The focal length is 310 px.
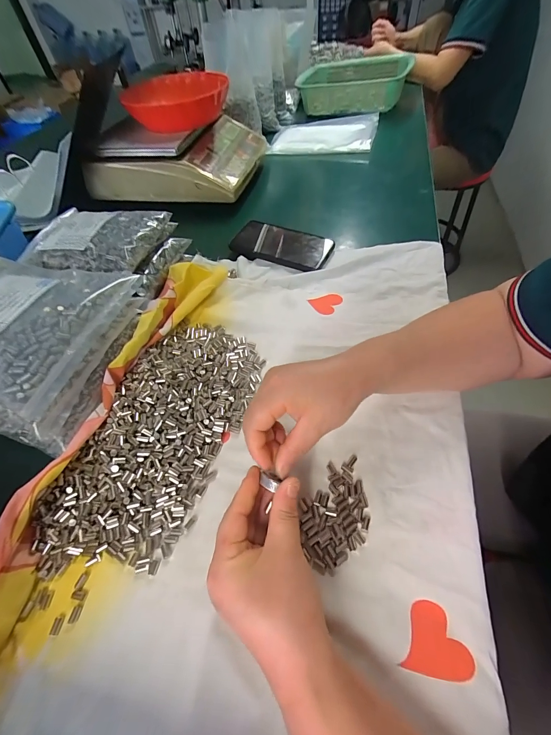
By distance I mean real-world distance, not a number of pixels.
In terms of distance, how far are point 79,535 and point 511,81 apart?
150.1 centimetres

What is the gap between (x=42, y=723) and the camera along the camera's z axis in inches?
8.27

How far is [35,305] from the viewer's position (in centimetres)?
30.9

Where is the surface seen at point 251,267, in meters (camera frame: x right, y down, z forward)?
(-0.038, -0.159, 0.492)

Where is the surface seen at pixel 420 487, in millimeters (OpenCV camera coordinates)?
(130, 107, 276)

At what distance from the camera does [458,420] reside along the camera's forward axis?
1.007 feet

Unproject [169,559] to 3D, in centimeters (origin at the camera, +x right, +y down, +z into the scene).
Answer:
(-9.0, 16.2, 26.1)

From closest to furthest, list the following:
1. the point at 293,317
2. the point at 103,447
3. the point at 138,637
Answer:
the point at 138,637
the point at 103,447
the point at 293,317

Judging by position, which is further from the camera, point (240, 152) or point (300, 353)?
point (240, 152)

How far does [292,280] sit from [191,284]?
0.478ft

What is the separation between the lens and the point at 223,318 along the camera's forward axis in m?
0.422

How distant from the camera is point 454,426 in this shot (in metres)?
0.305

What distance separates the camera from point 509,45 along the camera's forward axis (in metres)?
0.886

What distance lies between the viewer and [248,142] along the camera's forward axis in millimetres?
673

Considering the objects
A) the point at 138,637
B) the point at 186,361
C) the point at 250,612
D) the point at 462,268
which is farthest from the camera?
the point at 462,268

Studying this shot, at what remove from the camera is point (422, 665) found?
0.677ft

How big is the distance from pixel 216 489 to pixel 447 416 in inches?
9.40

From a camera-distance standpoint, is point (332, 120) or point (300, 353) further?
point (332, 120)

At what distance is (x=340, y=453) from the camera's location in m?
0.301

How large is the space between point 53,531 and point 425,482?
1.100ft

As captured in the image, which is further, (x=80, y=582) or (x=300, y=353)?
(x=300, y=353)

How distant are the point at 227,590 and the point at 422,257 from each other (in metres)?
0.485

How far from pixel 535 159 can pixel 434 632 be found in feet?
6.298
